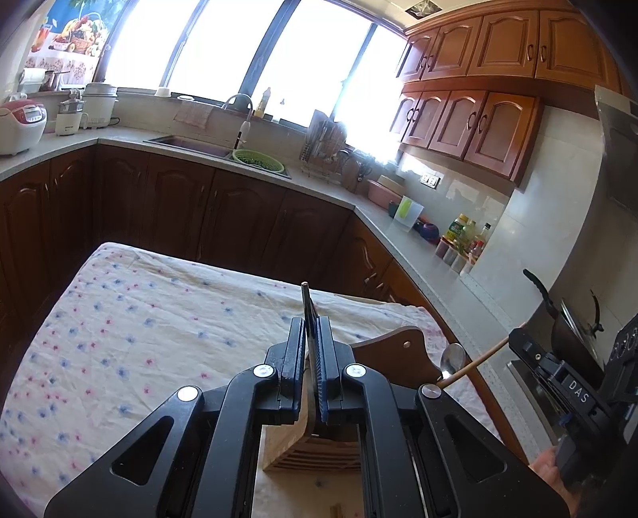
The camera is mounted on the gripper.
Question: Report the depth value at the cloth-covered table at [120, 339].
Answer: Roughly 0.236 m.

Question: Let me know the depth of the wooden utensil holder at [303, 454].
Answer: Roughly 0.148 m.

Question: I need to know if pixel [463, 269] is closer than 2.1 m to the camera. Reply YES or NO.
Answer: YES.

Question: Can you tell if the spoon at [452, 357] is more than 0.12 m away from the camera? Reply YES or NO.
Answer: YES.

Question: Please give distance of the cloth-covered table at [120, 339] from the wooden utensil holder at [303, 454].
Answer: Roughly 0.257 m.

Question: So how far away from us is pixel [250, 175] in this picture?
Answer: Roughly 1.074 m.

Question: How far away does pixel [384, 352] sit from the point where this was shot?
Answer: Roughly 0.179 m.

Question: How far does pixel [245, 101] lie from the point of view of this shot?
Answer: Roughly 1.356 m.

